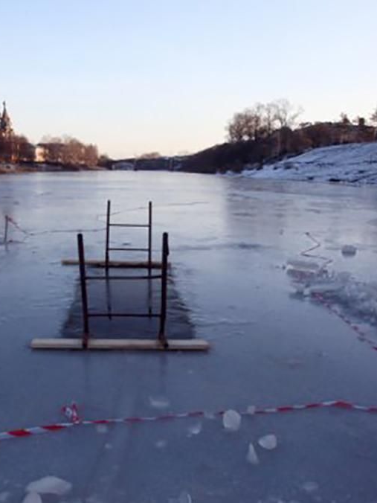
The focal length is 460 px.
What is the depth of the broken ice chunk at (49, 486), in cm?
251.6
